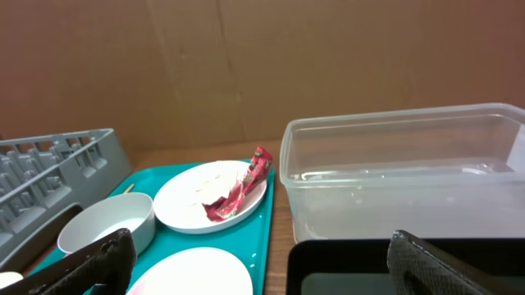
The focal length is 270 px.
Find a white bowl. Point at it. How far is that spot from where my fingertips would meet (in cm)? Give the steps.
Where the fingertips would meet: at (259, 244), depth ≈ 9.5 cm
White bowl: at (123, 211), depth ≈ 41.6 cm
Forward = object depth − fingertip depth = 41.6 − 9.5 = 32.1 cm
Right of the fingertips ≈ -21.5 cm
Down from the fingertips ≈ 6.8 cm
Straight-line distance = √(forward² + right² + down²) = √(32.1² + (-21.5)² + 6.8²) = 39.2 cm
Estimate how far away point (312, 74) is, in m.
0.568
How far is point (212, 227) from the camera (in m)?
0.369
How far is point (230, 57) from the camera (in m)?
0.574
